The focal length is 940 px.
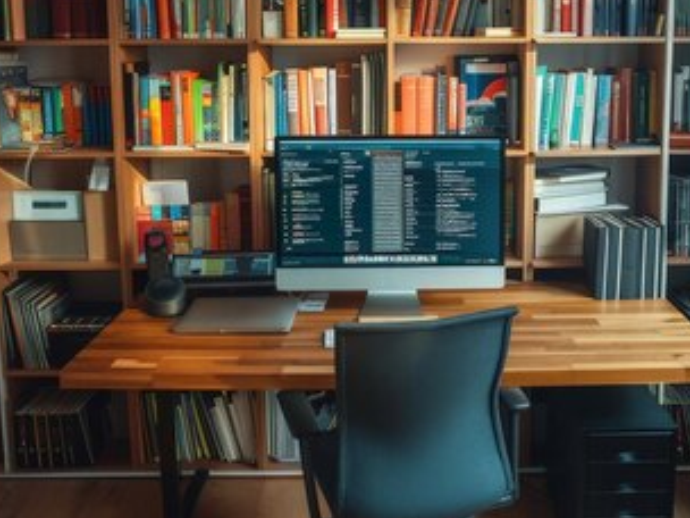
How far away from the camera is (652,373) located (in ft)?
7.44

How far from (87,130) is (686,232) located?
2.01 m

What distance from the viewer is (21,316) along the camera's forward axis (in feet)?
10.7

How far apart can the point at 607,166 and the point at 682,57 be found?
452 millimetres

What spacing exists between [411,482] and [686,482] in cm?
143

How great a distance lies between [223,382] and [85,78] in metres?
1.51

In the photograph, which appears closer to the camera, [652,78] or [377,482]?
[377,482]

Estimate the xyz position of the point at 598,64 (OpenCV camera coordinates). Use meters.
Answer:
(0.89, -0.68, 3.23)

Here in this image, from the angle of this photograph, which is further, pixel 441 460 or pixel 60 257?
pixel 60 257

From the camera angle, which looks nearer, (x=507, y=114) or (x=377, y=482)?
(x=377, y=482)

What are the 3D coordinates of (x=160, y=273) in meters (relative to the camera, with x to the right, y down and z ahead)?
(-0.56, 0.04, 2.95)

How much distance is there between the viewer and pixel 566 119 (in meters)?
2.99

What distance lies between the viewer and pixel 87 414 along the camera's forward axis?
334cm

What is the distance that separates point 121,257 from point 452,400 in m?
1.49

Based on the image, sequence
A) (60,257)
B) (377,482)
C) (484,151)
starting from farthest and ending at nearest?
(60,257) > (484,151) > (377,482)

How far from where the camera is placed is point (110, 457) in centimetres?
340

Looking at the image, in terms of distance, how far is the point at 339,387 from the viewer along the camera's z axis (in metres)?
2.01

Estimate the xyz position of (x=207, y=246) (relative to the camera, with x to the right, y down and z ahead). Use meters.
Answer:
(-0.45, -0.04, 3.20)

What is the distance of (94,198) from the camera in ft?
10.4

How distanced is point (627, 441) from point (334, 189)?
42.0 inches

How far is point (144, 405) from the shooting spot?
327cm

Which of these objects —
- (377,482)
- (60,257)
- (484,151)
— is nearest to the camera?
(377,482)

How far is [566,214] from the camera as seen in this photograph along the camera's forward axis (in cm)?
303
